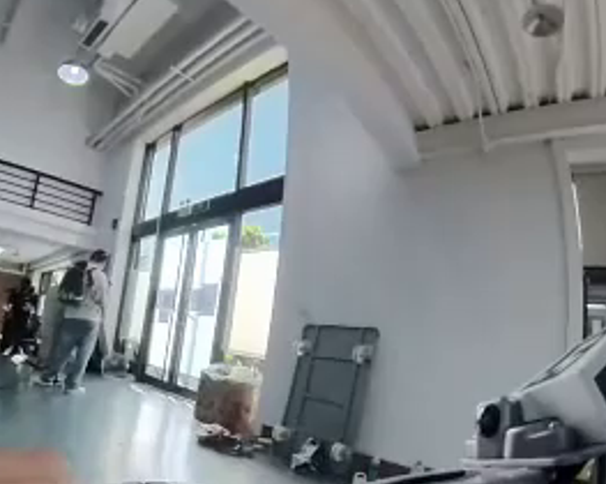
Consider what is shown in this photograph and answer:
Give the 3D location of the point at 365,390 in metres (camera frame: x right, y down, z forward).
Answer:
(0.544, 1.128, 2.741)

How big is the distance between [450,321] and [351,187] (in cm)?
143.5

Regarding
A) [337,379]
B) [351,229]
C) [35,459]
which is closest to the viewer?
[35,459]

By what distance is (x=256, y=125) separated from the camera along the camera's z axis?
4949mm

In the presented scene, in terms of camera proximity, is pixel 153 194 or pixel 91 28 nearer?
pixel 91 28

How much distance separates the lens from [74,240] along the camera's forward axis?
5841mm

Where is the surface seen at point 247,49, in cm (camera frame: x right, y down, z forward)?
(-59.0, -272.6, 487.5)

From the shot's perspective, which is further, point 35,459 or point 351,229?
point 351,229

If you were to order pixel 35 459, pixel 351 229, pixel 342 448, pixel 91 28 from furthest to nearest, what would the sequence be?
pixel 91 28
pixel 351 229
pixel 342 448
pixel 35 459

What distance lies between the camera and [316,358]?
2.997 metres

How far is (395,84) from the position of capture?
8.600 ft

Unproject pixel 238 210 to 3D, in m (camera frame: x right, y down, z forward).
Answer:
(-0.801, -0.413, 4.568)

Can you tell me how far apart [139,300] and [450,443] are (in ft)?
15.891

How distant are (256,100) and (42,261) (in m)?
5.634

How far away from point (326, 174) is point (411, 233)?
1053 millimetres

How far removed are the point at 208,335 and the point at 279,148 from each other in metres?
2.543

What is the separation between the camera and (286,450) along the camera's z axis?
2.697 metres

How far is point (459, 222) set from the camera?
284.5 centimetres

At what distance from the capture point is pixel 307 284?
335.9cm

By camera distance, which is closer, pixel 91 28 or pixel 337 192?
pixel 337 192

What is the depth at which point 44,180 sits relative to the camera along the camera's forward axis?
556.6 cm

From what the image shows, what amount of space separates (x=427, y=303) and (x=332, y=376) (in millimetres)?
923

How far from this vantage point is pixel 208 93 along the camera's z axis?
17.529 feet
